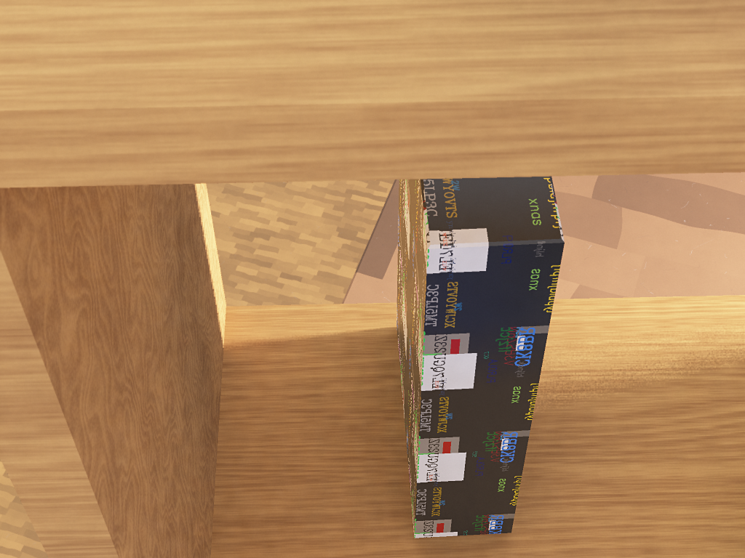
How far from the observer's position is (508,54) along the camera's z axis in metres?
0.191

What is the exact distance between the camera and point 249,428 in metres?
0.516

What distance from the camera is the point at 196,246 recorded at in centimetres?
45.8

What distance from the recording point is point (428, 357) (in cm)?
38.5

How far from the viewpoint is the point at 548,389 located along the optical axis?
0.527 metres

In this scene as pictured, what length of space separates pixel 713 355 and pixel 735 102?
369mm

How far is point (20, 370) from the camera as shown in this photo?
237 mm

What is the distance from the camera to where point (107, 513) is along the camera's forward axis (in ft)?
0.952

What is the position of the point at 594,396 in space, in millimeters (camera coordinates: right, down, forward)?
(94, 50, 525)

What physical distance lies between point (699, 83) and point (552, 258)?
16.5 cm

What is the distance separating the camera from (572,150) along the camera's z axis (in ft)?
0.634

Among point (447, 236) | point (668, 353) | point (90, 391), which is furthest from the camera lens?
point (668, 353)

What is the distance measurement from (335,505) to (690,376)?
16.3 cm

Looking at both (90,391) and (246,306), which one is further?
(246,306)

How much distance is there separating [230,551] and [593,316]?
19.1cm

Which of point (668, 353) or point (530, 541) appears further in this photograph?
point (668, 353)

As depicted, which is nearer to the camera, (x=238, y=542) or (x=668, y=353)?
(x=238, y=542)

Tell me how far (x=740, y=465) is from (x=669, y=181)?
22.70 inches

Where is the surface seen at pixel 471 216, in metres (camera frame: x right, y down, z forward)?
(0.028, -0.018, 0.349)

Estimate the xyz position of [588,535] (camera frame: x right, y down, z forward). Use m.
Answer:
(0.085, 0.101, 0.485)

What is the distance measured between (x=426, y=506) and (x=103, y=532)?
0.193 m

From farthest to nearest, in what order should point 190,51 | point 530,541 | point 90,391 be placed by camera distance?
1. point 530,541
2. point 90,391
3. point 190,51

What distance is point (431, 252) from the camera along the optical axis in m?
0.344
